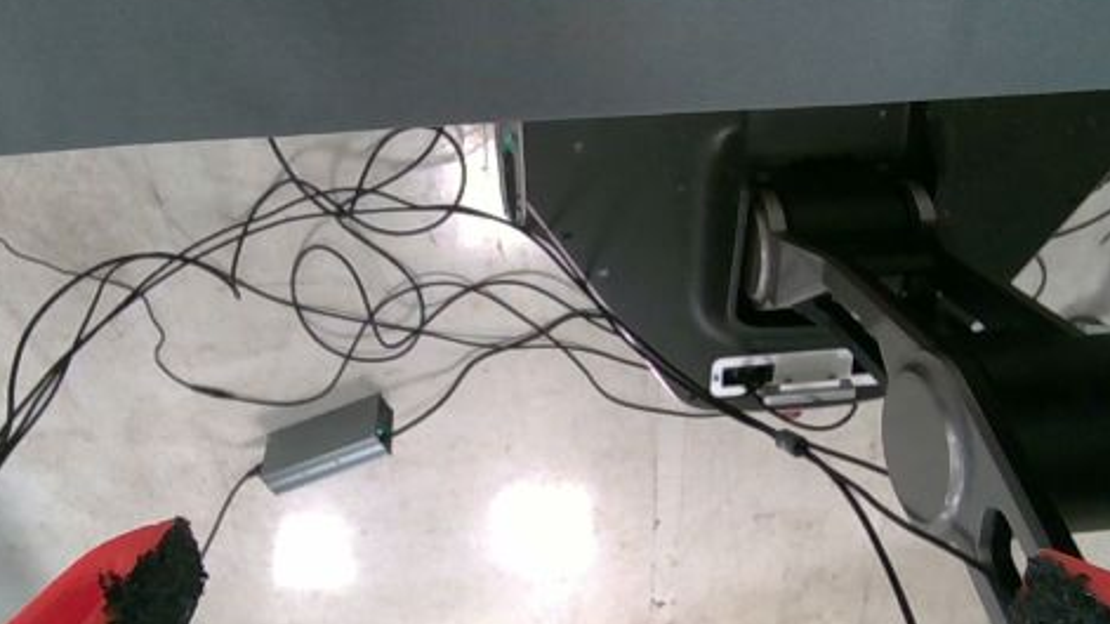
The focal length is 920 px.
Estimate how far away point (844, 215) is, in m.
0.861
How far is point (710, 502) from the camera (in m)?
1.670
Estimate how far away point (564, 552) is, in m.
1.730
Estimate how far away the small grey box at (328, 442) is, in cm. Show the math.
Actual size ≈ 22.2 cm
Opposite edges: (260, 468), (393, 419)
Apparent size = √((393 − 260)² + (468 − 419)²) = 142 px
Depth = focal length × actual size / apparent size = 920 × 22.2 / 142 = 143.8 cm
